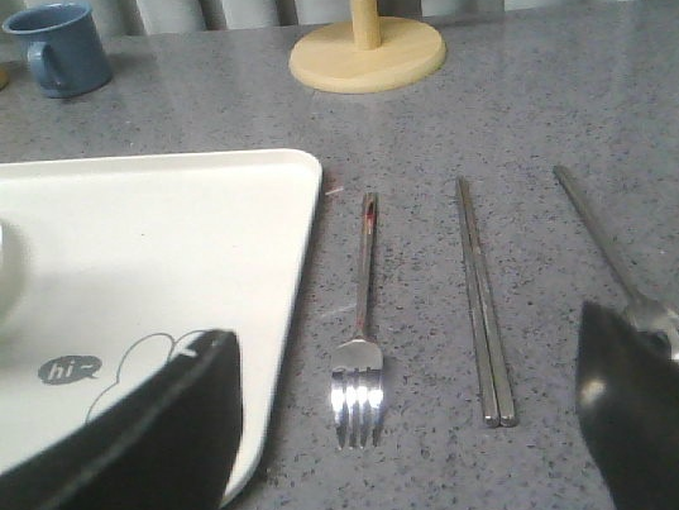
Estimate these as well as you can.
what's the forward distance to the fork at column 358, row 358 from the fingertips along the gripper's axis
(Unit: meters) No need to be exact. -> 0.16 m
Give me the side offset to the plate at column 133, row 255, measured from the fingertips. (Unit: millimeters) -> 170 mm to the left
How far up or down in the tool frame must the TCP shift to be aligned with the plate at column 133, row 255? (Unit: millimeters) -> 97 mm down
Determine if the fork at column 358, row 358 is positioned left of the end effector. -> yes
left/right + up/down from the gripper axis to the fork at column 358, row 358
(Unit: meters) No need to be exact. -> 0.02 m to the left, 0.11 m down
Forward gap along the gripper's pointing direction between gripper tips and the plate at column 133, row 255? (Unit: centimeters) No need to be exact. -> 25 cm
